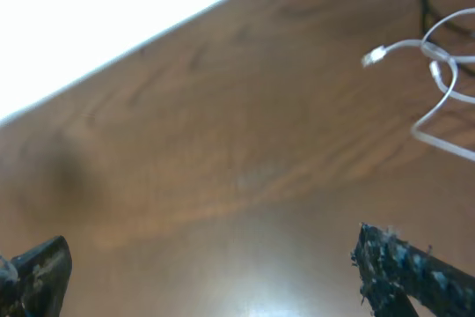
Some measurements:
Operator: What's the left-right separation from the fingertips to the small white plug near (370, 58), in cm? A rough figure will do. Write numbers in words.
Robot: right twenty-three centimetres
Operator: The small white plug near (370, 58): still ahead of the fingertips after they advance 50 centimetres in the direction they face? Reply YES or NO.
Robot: NO
